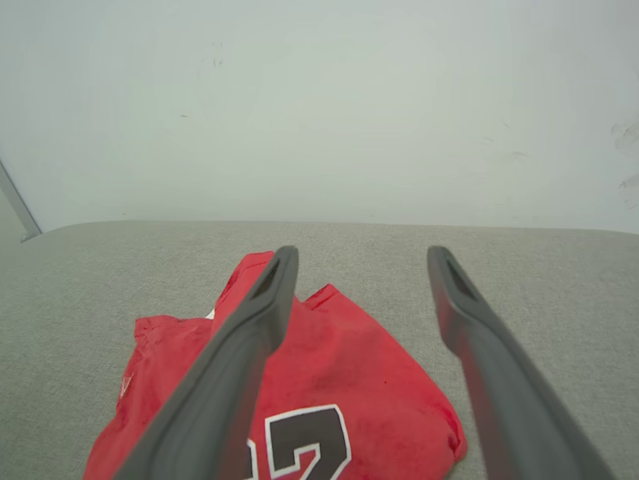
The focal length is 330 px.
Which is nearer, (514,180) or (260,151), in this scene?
(514,180)

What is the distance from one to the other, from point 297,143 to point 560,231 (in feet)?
1.577

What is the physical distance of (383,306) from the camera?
32.7cm

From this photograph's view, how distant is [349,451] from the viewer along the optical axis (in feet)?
0.594

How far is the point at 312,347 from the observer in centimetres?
22.6

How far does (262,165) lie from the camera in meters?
0.689

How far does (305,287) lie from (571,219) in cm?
53.1

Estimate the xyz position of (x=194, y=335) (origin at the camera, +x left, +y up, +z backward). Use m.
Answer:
(0.106, -0.081, -0.289)

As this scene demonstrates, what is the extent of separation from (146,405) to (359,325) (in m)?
0.166

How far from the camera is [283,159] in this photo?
2.197 feet

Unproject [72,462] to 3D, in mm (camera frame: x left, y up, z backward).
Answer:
(182, -164, -251)

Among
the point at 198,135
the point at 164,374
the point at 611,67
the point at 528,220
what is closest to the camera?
the point at 164,374

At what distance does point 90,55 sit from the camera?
2.234 ft

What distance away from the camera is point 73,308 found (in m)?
0.404

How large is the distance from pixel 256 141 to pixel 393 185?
0.942 feet

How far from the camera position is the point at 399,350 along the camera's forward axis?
0.259m

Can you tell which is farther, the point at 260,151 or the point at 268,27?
the point at 260,151

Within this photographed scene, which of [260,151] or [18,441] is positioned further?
[260,151]

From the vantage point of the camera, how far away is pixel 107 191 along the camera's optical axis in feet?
2.779

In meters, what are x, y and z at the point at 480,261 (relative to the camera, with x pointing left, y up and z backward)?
(-0.197, -0.025, -0.376)

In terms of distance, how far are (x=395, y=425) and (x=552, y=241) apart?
35.6cm

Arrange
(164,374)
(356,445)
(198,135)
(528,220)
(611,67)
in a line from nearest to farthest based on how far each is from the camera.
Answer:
(356,445), (164,374), (611,67), (528,220), (198,135)

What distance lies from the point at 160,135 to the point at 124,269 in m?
0.378
